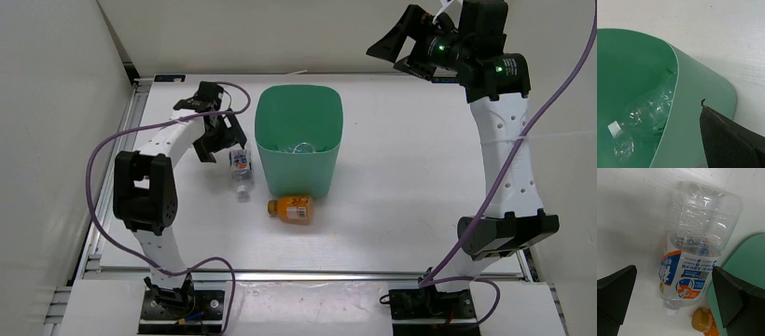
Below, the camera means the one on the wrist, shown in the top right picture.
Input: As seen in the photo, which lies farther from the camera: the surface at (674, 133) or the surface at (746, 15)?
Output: surface at (746, 15)
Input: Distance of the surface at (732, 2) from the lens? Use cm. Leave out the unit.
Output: 57.9
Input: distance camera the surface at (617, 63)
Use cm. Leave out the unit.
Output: 46.9
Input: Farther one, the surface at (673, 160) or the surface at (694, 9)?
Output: surface at (694, 9)
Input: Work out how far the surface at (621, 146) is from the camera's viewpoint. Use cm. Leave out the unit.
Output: 47.9
